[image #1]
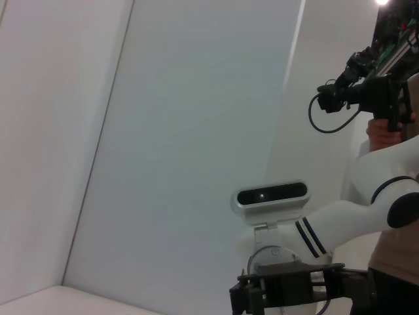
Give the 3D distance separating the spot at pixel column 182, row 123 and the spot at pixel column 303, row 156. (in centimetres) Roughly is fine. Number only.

101

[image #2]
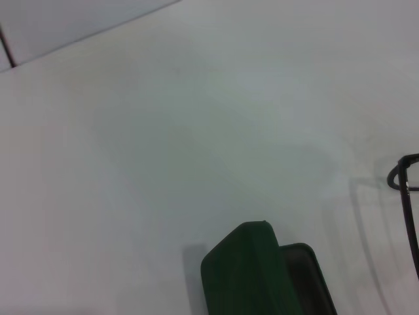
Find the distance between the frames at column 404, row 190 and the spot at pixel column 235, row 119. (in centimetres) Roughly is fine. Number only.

14

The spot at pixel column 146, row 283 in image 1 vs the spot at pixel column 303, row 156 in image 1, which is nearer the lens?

spot at pixel column 146, row 283 in image 1

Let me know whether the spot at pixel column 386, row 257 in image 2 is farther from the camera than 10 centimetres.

Yes

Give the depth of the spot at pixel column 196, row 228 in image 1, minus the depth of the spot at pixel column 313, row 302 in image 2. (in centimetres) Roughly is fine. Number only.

61

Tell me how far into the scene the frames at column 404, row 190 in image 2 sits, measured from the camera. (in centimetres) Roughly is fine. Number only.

29

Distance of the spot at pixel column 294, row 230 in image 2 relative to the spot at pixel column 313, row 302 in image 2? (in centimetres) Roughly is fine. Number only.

6

